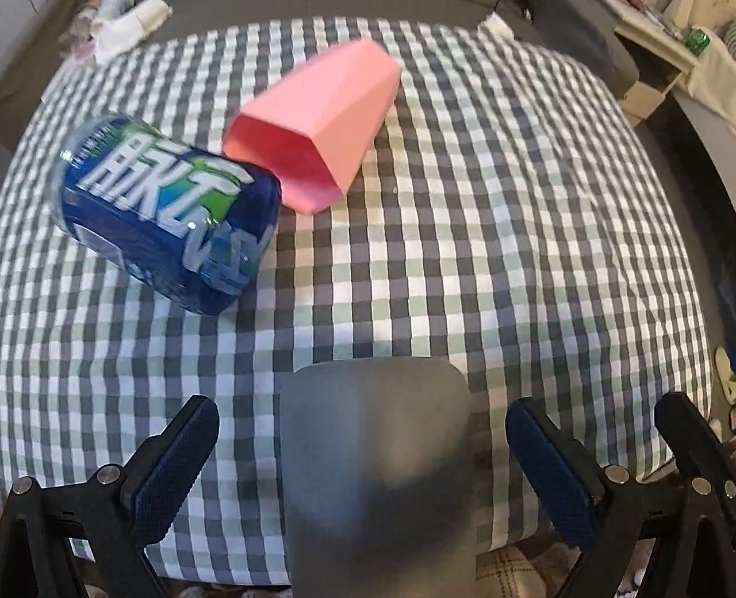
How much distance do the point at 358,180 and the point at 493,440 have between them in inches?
6.16

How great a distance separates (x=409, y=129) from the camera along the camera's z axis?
0.209m

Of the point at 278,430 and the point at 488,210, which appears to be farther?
the point at 488,210

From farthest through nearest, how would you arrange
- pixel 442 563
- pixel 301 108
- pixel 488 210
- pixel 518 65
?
pixel 518 65
pixel 488 210
pixel 301 108
pixel 442 563

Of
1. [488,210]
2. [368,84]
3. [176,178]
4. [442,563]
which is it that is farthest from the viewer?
[488,210]

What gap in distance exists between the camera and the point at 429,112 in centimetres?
21.7

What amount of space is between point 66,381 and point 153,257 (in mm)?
112

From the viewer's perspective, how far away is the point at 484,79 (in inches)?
9.04

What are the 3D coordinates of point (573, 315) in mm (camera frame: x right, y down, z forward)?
(123, 10, 186)

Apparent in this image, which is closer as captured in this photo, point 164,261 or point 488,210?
point 164,261

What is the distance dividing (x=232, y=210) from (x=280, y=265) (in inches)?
2.51

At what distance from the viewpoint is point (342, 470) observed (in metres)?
0.097

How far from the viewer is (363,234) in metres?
0.184

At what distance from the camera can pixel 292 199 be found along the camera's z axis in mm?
178

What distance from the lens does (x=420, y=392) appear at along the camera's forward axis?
0.348 feet

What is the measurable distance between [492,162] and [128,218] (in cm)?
20.3

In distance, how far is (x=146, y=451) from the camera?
7.2 centimetres

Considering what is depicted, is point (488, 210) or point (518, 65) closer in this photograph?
point (488, 210)

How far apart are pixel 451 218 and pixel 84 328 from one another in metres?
0.219

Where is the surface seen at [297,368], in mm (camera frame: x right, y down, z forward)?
(-33, 33, 161)

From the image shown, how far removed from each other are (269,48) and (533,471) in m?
0.309

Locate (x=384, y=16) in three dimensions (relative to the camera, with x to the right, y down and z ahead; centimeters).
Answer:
(3.7, -57.3, 55.0)

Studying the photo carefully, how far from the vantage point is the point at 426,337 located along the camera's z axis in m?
0.172
